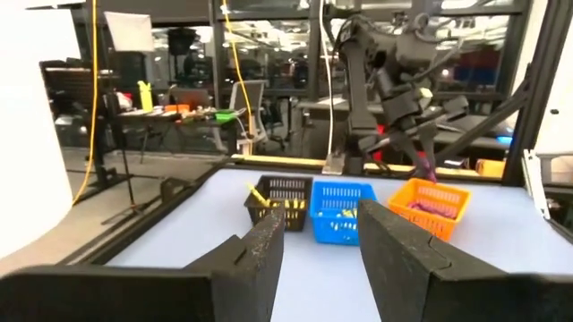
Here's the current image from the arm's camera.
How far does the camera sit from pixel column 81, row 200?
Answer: It's roughly 2487 mm from the lens.
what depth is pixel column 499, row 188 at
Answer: Pixel column 499, row 188 sits about 684 mm away.
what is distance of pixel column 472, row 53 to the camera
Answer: Approximately 3229 mm.
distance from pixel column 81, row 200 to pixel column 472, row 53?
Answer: Somewhere around 4232 mm.
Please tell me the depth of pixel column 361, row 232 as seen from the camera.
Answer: Pixel column 361, row 232 sits about 99 mm away.
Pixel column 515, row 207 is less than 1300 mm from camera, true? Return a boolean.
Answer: True
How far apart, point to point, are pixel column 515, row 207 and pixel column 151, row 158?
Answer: Around 3767 mm.
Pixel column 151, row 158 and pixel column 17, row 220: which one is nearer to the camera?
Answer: The closer one is pixel column 17, row 220.
